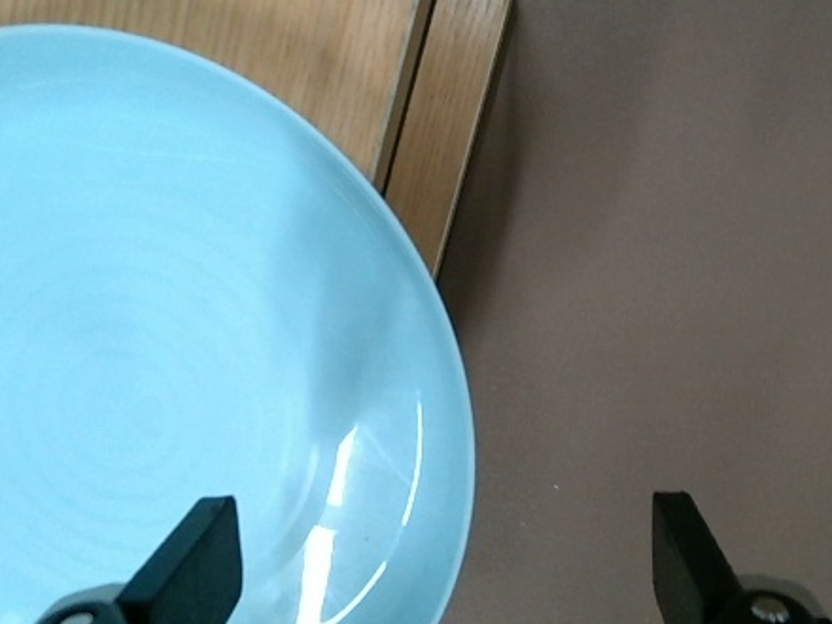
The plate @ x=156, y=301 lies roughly 3.3 in from the fingertips.
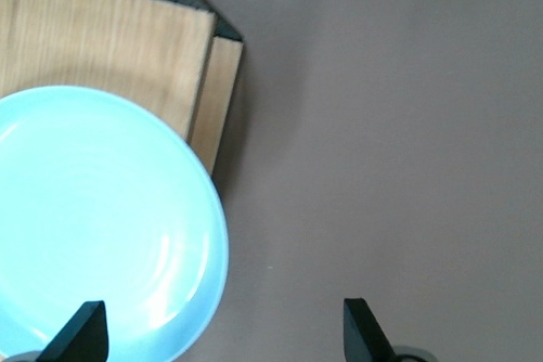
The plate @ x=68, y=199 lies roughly 5.5 in from the fingertips.
